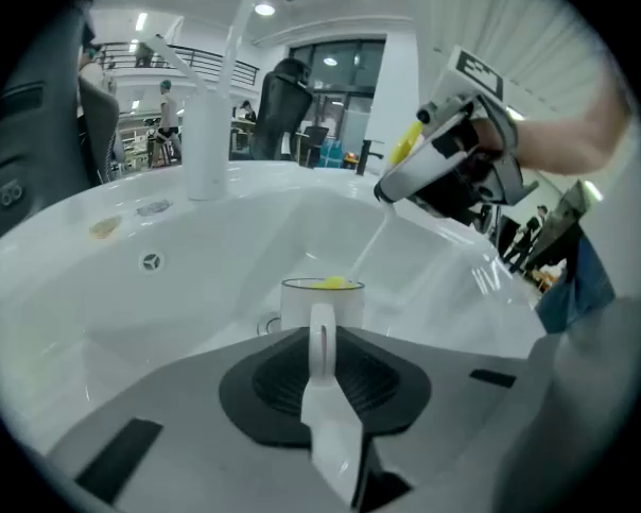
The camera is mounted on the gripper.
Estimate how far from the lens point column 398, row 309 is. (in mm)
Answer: 264 mm.
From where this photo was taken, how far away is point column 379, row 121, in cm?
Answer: 303.4 cm.
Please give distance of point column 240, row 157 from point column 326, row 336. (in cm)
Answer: 126.7 cm.
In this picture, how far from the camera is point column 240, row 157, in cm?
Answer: 94.5 cm.
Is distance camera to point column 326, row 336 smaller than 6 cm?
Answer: No.
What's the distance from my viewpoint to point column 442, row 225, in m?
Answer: 0.244 m.
